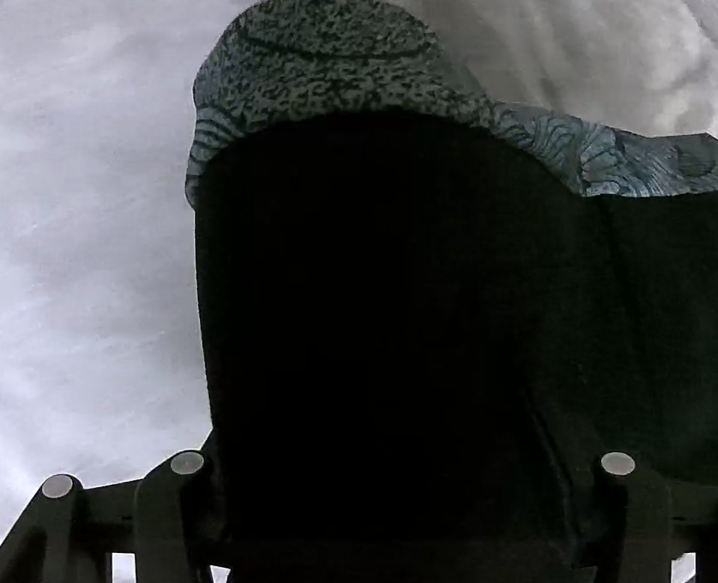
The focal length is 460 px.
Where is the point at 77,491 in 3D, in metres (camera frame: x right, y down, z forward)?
(-0.057, 0.041, 0.074)

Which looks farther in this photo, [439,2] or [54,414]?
[439,2]

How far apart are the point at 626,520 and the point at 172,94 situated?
0.765ft

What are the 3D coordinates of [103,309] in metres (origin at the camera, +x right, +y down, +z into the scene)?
(-0.112, 0.010, 0.179)

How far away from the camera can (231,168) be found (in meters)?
0.113

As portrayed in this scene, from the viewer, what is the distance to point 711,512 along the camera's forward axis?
6.0 centimetres

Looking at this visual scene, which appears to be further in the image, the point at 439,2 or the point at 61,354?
the point at 439,2

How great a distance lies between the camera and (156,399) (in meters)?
0.182

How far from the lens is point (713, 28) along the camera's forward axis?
1.378 feet

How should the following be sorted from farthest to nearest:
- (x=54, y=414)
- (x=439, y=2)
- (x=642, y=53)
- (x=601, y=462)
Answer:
(x=642, y=53)
(x=439, y=2)
(x=54, y=414)
(x=601, y=462)

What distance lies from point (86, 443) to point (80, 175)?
118mm

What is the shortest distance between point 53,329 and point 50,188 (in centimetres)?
6.3

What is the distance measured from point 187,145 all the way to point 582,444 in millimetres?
196

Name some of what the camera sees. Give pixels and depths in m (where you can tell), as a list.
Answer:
- pants (399, 311)
- pale lilac bed sheet (24, 116): 0.169 m

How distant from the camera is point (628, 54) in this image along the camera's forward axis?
34.2cm

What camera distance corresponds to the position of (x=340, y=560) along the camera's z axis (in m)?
0.075

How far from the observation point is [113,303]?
0.181 metres

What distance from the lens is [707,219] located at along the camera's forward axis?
7.14 inches
